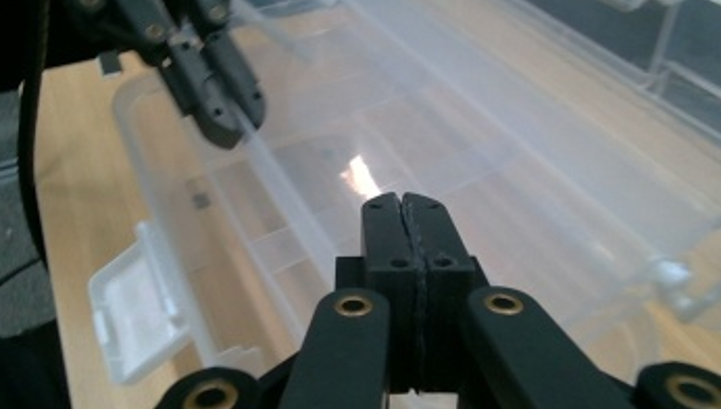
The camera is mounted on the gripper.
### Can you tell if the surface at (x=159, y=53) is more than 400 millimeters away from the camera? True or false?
False

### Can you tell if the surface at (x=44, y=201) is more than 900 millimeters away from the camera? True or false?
False

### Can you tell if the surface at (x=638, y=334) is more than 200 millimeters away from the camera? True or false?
True

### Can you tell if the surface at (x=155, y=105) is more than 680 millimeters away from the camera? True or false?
False

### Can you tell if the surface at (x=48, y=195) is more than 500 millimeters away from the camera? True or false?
False

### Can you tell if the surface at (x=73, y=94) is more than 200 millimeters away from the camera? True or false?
True

